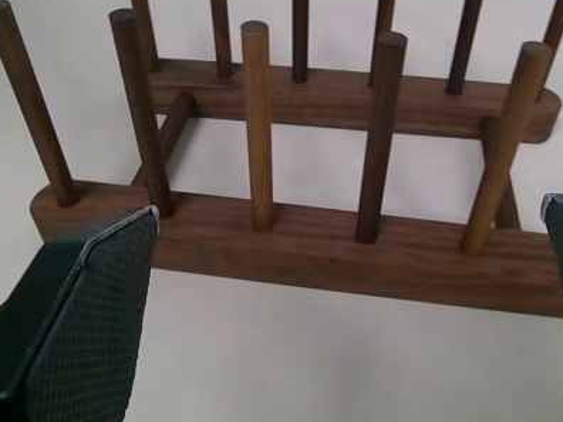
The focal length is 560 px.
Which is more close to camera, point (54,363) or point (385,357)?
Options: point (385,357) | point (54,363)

point (54,363)

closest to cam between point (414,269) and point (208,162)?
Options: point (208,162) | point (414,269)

point (414,269)

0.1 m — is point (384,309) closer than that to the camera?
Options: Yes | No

No

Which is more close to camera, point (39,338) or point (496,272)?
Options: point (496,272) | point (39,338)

point (39,338)

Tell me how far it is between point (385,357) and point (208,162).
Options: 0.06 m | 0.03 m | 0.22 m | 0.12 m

0.12 m

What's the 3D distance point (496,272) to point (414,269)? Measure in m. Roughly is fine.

0.03 m

